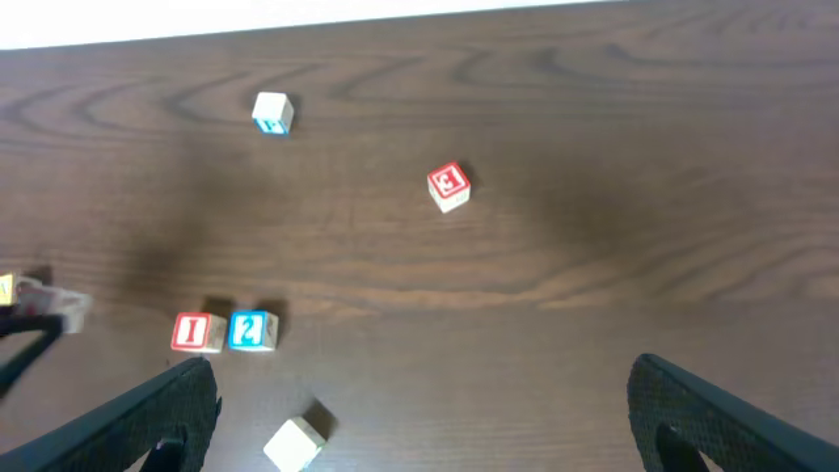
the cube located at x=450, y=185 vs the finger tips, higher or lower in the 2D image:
Higher.
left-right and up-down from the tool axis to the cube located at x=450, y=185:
2.9 cm right, 4.9 cm down.
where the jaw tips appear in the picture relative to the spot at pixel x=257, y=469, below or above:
Above.
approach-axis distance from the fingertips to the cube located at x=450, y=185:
29.8 cm.
